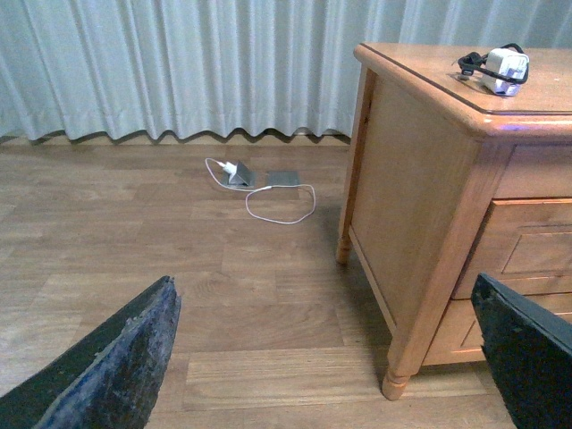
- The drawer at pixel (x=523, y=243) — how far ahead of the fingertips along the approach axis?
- 27.5 cm
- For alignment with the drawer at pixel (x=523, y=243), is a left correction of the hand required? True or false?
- false
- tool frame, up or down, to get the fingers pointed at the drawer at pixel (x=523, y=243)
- down
